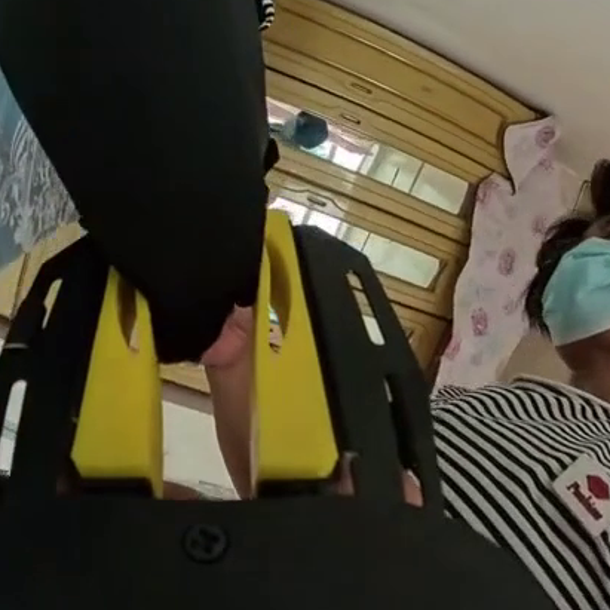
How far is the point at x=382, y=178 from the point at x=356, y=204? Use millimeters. 180 millimeters
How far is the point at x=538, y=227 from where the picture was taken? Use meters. 2.257 meters
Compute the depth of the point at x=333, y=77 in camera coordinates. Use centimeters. 173.1 centimeters
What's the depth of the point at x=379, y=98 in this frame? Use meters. 1.822 meters
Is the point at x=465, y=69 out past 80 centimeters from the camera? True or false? True
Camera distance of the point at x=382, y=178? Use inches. 78.3 inches
